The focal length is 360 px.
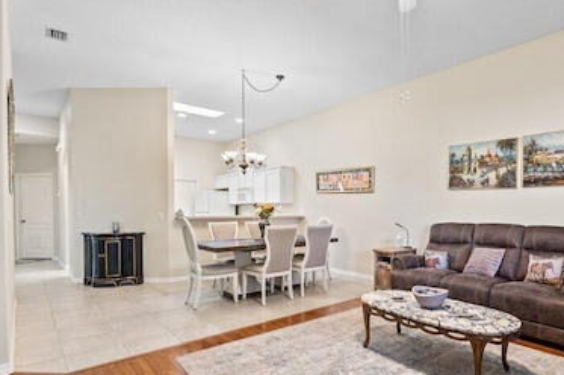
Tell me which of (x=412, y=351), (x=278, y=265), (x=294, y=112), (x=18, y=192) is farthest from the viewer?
(x=18, y=192)

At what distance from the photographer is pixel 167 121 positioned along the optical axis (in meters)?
6.51

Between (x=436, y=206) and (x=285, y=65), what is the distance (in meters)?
2.80

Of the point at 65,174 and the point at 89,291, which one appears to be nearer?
the point at 89,291

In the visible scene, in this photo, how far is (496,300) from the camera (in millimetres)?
2982

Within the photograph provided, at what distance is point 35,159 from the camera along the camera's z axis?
976 cm

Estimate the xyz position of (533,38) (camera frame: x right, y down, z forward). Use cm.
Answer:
(283, -168, 371)

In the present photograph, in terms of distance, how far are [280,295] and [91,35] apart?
373 cm

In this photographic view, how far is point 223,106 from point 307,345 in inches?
202

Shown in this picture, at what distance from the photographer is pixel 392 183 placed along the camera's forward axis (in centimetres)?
545

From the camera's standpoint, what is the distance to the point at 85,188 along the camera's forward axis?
645 cm

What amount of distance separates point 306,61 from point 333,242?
3088 millimetres

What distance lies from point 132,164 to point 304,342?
4.53 meters

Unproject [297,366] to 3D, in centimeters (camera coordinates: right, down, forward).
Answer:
(14, 138, 268)

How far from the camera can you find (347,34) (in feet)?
13.1

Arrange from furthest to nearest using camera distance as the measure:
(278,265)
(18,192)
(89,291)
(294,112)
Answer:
(18,192), (294,112), (89,291), (278,265)

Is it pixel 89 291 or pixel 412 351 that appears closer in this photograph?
pixel 412 351

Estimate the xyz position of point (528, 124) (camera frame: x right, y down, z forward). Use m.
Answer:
(2.84, -0.73, 3.72)

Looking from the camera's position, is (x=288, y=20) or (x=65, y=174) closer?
(x=288, y=20)

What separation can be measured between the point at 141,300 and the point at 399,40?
4.58 metres

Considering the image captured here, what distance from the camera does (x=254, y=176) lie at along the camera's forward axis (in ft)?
27.9

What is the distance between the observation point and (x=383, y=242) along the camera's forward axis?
5.51 m

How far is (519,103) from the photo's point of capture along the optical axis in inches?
151
